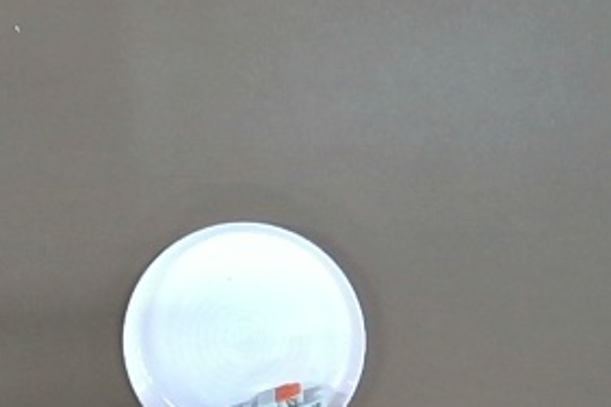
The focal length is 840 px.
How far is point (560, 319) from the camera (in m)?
0.649
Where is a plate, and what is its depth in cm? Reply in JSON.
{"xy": [243, 312], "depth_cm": 65.2}
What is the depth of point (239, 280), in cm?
64.8
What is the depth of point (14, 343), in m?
0.664
